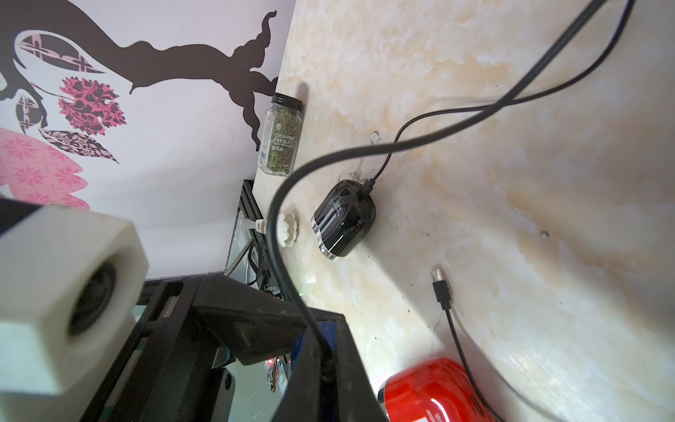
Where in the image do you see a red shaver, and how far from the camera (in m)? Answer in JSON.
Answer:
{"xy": [431, 391], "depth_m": 0.140}

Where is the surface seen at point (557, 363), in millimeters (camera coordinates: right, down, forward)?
(114, 75, 118)

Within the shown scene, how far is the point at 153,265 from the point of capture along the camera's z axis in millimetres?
574

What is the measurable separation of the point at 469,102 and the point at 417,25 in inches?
3.32

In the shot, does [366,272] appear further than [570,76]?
Yes

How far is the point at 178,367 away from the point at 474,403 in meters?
0.16

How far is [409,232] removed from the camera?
0.19 metres

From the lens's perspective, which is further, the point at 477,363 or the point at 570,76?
the point at 477,363

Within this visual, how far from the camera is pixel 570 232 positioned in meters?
0.12

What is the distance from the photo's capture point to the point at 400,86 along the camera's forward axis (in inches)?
8.09

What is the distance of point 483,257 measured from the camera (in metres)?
0.15

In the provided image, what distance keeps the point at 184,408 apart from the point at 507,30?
0.843ft

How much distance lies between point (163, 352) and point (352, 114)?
0.773ft

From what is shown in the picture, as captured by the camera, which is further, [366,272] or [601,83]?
[366,272]

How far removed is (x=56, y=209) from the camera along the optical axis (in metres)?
0.06

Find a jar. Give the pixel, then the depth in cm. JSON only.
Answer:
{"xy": [280, 139], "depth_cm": 33.6}

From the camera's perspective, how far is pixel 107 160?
1.411 feet

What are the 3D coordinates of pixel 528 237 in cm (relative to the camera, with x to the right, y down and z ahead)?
(11.0, 1.8, 13.0)

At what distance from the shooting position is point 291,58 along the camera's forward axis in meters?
0.39
